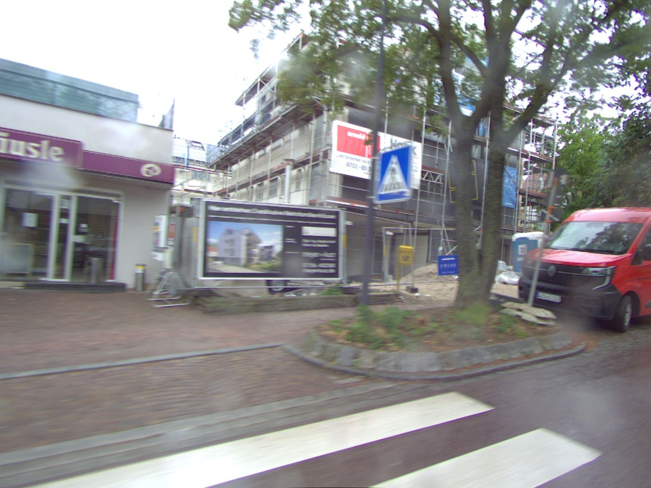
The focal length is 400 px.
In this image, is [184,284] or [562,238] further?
[184,284]

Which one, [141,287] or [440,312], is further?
[141,287]

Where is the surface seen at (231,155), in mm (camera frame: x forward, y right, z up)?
(28803, -6667, 6059)

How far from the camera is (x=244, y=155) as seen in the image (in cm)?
2888

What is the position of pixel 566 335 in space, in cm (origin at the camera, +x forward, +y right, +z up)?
(643, 394, -144)

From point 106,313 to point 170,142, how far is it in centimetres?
564

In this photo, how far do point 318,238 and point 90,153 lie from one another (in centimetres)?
562

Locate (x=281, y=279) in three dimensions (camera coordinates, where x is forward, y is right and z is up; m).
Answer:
(10.60, -1.15, -0.90)

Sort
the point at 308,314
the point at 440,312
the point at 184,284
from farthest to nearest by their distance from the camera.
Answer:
the point at 184,284, the point at 308,314, the point at 440,312

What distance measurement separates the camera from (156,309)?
7755 mm

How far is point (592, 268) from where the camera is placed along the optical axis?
7.38 meters

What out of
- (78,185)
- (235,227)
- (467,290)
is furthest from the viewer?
(78,185)

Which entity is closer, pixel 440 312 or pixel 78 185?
pixel 440 312

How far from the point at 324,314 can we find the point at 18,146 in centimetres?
746

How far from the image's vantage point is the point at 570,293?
7.57 metres

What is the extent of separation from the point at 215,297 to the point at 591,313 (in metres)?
7.15

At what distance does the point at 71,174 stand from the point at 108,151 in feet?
4.79

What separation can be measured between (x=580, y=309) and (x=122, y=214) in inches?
434

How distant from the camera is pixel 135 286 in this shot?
10535mm

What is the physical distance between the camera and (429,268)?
49.2 feet

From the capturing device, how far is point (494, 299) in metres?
7.68

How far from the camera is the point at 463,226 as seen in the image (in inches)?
288

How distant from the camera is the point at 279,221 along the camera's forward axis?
29.8 ft
